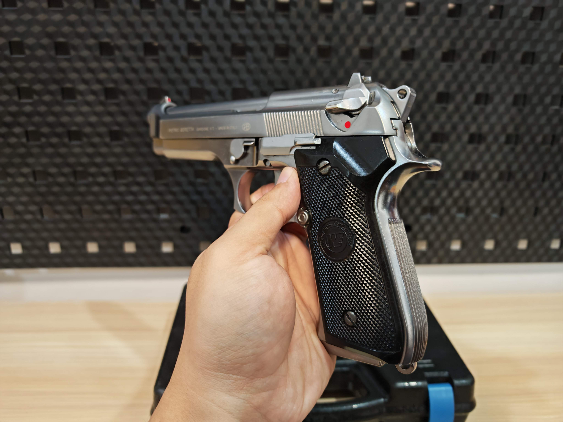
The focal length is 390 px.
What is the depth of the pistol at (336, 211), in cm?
24.2
